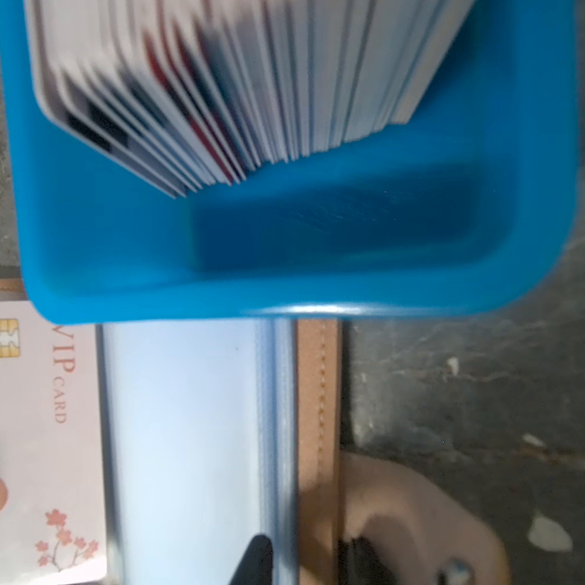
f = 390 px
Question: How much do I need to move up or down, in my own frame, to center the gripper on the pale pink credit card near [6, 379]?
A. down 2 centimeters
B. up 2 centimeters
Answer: B.

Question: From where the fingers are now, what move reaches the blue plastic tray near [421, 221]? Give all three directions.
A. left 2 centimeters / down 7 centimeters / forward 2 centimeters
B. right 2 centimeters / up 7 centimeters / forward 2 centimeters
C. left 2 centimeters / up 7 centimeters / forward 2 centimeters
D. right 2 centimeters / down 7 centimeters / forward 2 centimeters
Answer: B.

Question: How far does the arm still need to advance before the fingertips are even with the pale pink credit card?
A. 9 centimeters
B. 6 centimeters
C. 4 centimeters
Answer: C.

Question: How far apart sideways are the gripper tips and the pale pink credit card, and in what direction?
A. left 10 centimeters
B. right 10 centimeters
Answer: A.

